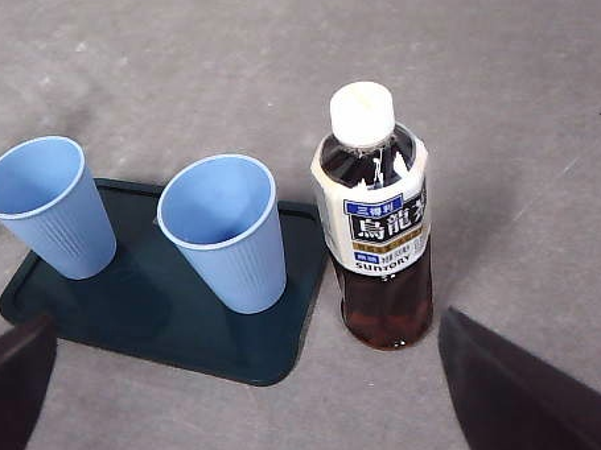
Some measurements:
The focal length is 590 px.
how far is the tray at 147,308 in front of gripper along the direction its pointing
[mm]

309 mm

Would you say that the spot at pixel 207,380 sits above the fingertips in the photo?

no

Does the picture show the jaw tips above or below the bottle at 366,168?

below

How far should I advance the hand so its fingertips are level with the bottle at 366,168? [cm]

17.9 cm

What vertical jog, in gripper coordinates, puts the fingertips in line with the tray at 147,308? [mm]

down: 193 mm

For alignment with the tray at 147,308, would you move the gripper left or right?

left

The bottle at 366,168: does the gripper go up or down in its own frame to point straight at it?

down

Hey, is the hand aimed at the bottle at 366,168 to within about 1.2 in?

no

